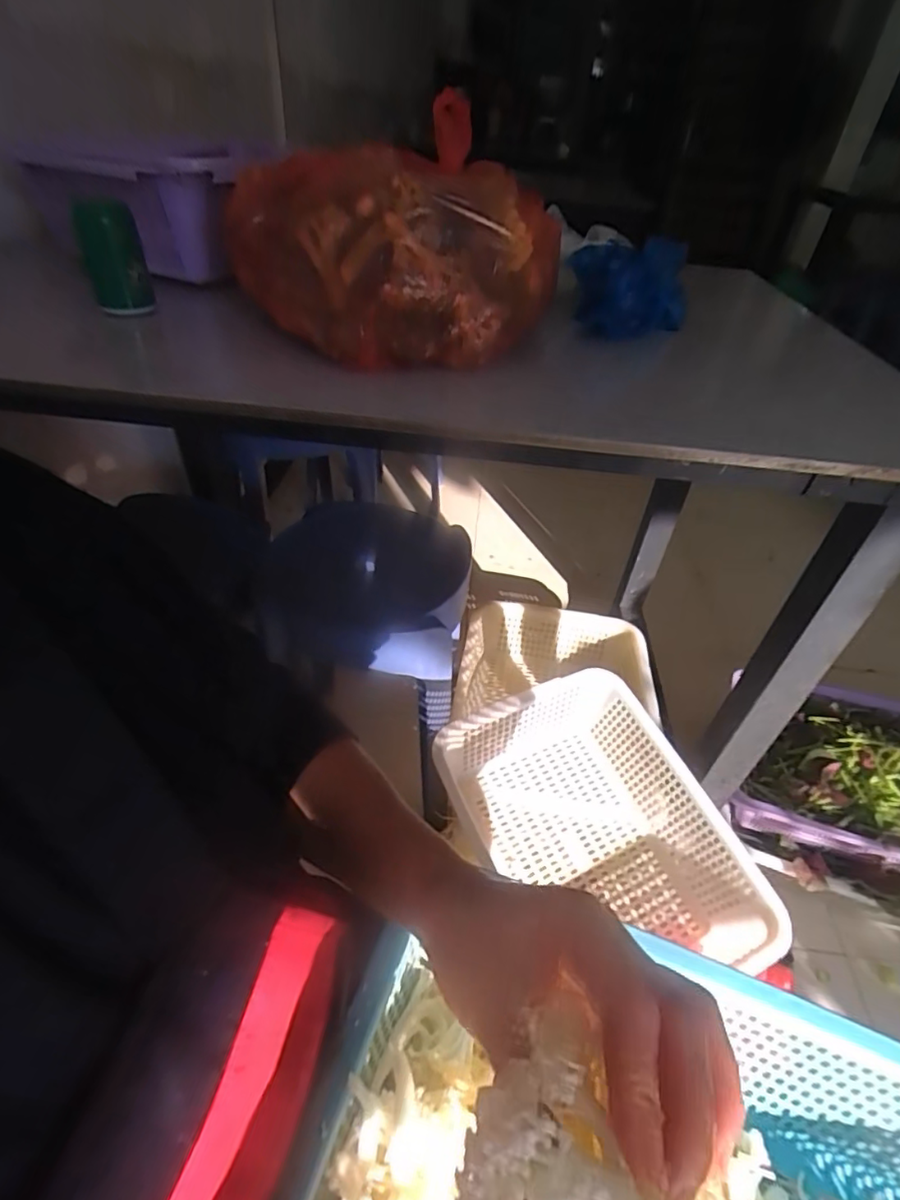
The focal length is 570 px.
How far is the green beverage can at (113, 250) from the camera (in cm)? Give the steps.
Endpoints: (96, 198), (129, 316)
Physical span ≈ 10.8 cm
Span in the image = √((129 - 96)² + (316 - 198)²) = 123 px
Depth = focal length × physical span / span in the image = 570 × 10.8 / 123 = 50.0 cm
